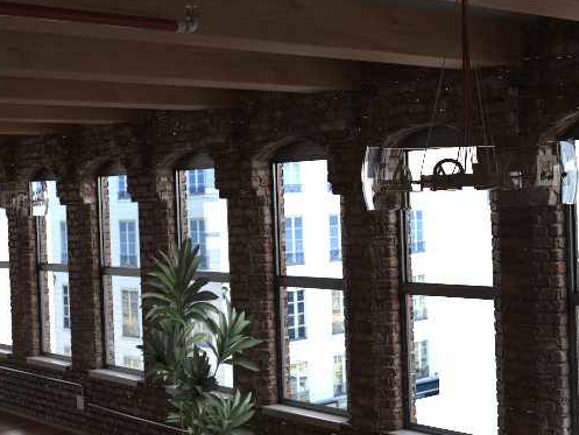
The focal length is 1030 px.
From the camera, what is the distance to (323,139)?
25.2 feet

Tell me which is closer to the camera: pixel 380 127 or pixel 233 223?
pixel 380 127

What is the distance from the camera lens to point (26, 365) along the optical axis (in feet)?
39.1

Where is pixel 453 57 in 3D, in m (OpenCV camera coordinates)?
(0.93, -0.90, 5.79)

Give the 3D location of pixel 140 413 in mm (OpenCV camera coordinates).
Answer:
(-1415, 1867, 9987)

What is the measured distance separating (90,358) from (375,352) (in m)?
4.37

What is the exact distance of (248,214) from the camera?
8.52 m

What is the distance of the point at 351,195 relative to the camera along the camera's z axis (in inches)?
296

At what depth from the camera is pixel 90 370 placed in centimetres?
1079

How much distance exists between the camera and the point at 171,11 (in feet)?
15.2

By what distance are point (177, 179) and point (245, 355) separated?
1.94 meters

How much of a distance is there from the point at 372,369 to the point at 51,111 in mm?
3692

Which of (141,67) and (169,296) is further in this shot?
(169,296)

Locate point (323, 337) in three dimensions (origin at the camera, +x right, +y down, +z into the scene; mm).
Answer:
(268, 940, 8097)

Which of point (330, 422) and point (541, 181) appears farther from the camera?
point (330, 422)

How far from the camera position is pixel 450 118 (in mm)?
6676

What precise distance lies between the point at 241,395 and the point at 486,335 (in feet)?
8.68

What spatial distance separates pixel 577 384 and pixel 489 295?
2.77 ft

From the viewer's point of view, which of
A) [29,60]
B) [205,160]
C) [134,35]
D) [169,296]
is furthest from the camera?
[205,160]

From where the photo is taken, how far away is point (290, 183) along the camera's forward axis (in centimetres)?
838

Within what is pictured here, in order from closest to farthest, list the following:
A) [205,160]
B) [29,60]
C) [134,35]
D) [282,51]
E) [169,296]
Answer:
[134,35], [282,51], [29,60], [169,296], [205,160]

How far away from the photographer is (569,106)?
5940 millimetres

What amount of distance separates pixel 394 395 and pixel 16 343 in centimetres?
612
